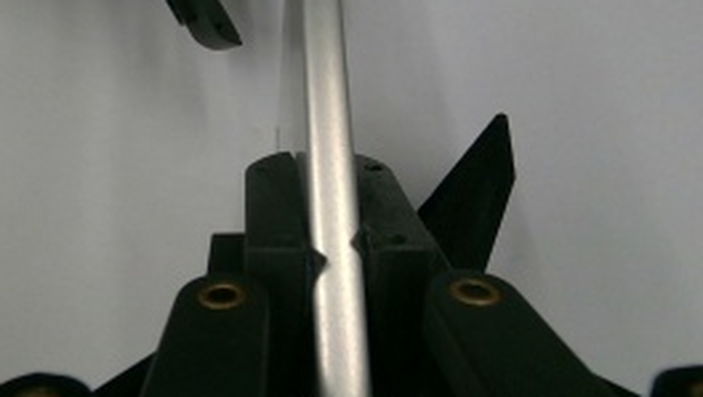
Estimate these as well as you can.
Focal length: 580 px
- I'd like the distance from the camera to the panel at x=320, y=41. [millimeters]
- 90 millimeters
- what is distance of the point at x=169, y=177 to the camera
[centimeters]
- 24.6 centimeters
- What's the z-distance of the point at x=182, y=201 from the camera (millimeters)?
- 244 millimeters
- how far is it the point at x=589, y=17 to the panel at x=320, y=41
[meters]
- 0.233 meters
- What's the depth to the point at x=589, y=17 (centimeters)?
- 28.3 centimeters
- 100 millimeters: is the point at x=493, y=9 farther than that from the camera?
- yep
